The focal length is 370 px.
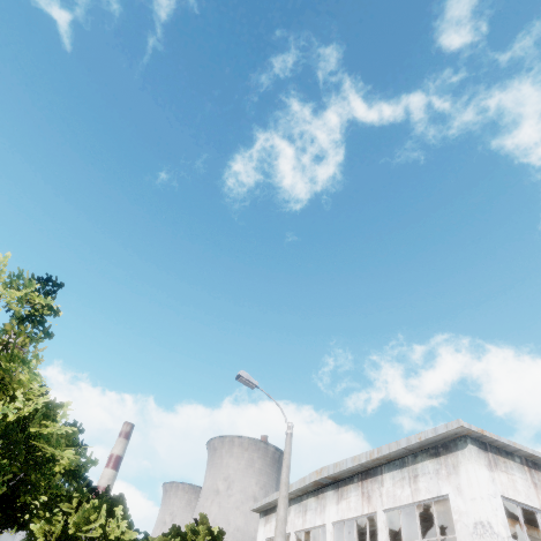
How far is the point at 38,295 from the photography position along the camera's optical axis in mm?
10402

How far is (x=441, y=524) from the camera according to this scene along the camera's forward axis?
2105cm

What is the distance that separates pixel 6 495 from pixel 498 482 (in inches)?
667

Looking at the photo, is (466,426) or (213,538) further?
(213,538)

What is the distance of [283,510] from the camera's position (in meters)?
11.1

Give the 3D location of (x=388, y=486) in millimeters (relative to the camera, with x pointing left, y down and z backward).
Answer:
(-5244, 9886, -16236)

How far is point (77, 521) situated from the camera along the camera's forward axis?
19584 millimetres

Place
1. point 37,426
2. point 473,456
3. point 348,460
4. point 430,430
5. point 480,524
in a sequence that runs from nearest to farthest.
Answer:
point 37,426
point 480,524
point 473,456
point 430,430
point 348,460

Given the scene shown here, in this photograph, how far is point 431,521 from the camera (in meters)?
21.6

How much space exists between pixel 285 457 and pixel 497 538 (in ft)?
23.3

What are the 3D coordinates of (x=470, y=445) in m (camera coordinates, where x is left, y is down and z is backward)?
(-7.35, 6.67, -13.84)

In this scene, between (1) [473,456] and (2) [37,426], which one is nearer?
(2) [37,426]

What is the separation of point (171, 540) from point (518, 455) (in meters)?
25.9

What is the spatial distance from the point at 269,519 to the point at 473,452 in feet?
55.3

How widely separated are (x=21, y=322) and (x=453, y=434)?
1573cm

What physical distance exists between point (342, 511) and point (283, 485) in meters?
8.90

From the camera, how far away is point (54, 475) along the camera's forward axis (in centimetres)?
1224

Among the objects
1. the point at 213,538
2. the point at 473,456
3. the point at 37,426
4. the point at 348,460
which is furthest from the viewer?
the point at 213,538

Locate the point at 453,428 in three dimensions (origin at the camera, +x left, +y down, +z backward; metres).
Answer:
(-6.80, 6.07, -13.96)

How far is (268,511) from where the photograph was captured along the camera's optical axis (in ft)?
81.5

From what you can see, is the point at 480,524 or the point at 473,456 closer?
the point at 480,524

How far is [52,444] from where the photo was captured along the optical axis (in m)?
11.4

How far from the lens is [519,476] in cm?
1394
